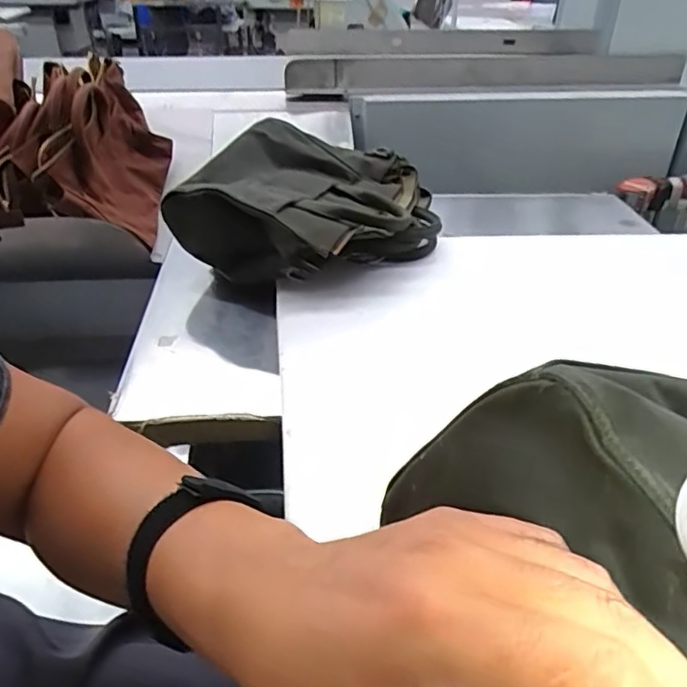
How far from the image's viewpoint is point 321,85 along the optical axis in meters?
1.16

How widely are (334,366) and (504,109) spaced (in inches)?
29.81

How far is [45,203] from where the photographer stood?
82.1cm

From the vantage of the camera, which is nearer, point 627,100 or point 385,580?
point 385,580

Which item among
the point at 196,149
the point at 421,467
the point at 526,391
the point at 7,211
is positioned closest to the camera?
the point at 526,391

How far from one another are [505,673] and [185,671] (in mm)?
361

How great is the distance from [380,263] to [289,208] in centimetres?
13.3

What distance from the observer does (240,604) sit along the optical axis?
21.0 centimetres

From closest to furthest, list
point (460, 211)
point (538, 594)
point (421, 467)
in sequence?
point (538, 594), point (421, 467), point (460, 211)

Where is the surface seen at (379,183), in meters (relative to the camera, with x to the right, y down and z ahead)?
(0.045, -0.203, 0.748)

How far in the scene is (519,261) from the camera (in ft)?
2.53

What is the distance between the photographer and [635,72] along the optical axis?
1.17 meters

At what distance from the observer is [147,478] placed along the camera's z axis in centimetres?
31.4

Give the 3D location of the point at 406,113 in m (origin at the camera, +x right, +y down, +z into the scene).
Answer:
(0.122, -0.442, 1.134)

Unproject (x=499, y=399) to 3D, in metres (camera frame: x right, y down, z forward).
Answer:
(0.060, 0.022, 0.228)

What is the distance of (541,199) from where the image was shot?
3.000 feet

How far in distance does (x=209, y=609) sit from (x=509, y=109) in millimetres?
1114

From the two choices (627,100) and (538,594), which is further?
(627,100)

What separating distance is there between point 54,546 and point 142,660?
152 mm

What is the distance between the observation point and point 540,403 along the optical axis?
8.58 inches

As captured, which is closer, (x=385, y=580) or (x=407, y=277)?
(x=385, y=580)

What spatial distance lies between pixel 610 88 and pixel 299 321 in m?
0.92

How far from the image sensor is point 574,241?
753 millimetres
